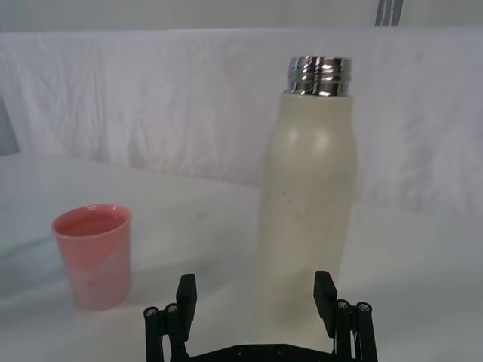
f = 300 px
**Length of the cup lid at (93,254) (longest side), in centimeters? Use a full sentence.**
Taking its longest dimension, the cup lid at (93,254) measures about 10.0 centimeters.

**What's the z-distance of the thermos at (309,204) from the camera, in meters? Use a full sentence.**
In camera coordinates, the thermos at (309,204) has a depth of 0.183 meters.

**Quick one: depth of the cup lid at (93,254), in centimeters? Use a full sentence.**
The camera is separated from the cup lid at (93,254) by 25.5 centimeters.

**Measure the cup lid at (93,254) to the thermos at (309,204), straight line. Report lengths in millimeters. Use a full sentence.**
Between the cup lid at (93,254) and the thermos at (309,204), the distance is 190 millimeters.

